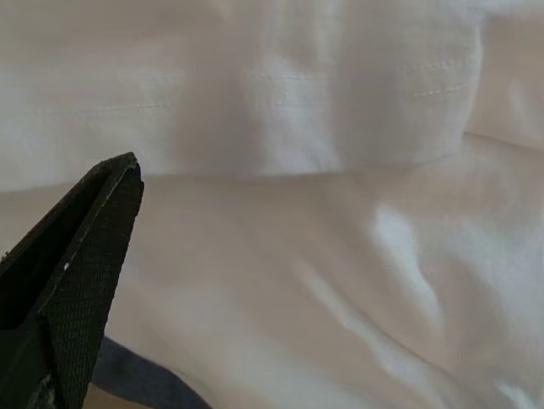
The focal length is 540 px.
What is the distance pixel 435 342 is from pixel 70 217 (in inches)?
4.47

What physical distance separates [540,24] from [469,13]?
24 mm

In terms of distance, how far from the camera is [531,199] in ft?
0.531

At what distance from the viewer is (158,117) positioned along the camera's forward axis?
14.8cm

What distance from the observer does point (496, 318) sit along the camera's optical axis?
0.164 meters

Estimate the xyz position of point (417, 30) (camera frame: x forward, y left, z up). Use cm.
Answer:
(14.4, -3.9, 4.7)

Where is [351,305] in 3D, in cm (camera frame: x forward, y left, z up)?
(15.6, -2.3, -2.9)

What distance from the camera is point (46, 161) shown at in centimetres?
14.4

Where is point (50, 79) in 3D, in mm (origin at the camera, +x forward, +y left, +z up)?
(142, 57, 32)

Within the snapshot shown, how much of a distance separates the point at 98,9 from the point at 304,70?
0.055 m

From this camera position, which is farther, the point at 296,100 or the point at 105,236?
the point at 296,100

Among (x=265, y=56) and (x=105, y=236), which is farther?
(x=265, y=56)

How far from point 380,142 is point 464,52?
3.3cm

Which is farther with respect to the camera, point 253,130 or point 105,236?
point 253,130

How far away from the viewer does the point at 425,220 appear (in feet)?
0.519

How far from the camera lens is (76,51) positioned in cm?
14.2

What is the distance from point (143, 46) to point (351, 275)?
0.084m

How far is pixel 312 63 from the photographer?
14.5cm

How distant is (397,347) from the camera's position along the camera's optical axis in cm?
16.1

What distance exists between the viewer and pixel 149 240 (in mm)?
162
